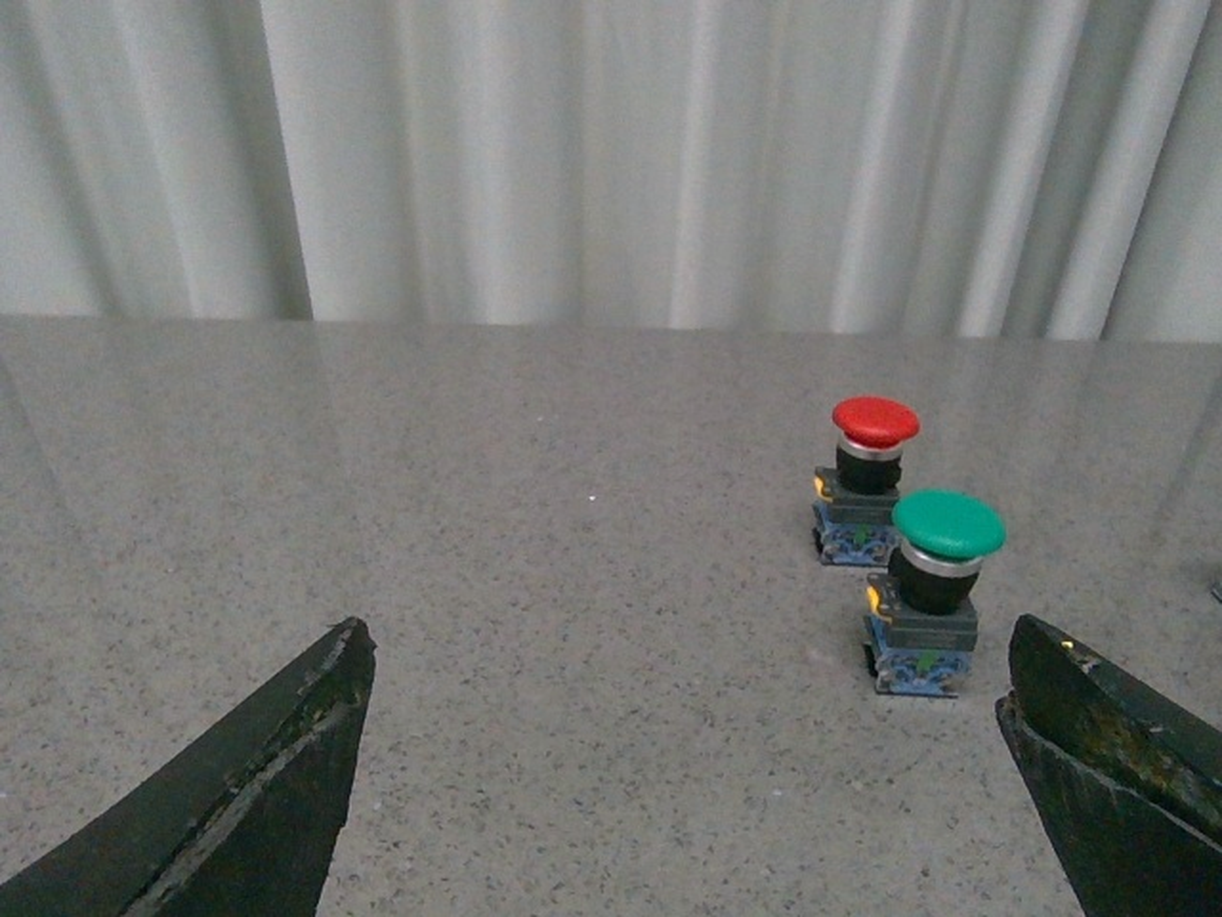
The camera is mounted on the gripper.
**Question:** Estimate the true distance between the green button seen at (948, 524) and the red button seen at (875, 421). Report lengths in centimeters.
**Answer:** Approx. 8.2 centimeters

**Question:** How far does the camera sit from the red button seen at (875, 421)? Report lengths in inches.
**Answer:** Approx. 13.2 inches

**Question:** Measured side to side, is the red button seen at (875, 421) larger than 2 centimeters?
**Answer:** Yep

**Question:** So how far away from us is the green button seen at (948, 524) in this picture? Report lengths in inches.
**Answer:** Approx. 10.5 inches

